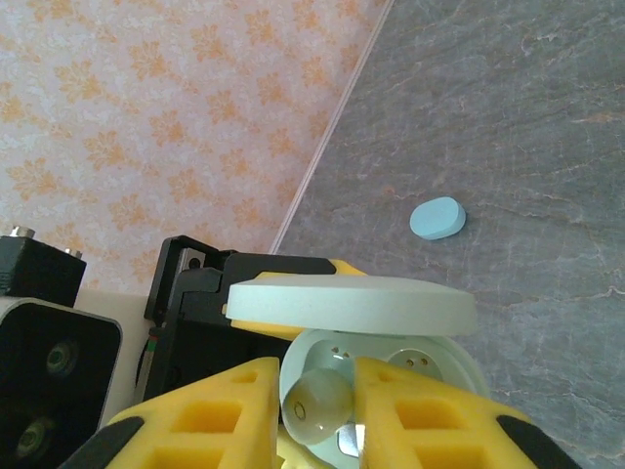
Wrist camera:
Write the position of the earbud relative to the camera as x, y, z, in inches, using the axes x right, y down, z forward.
(0.0, 1.6, 3.4)

